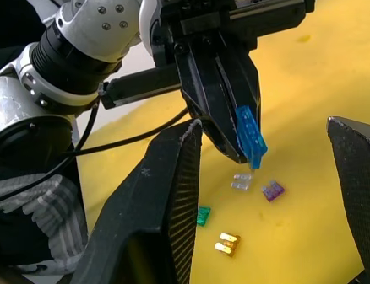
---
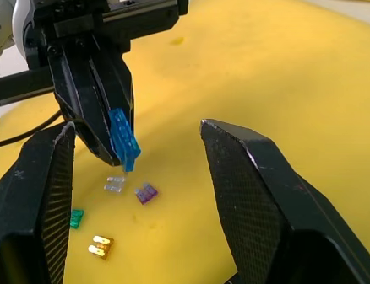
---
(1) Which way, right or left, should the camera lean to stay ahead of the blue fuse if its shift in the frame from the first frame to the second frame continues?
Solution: left
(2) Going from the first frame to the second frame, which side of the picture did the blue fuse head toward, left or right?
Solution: left
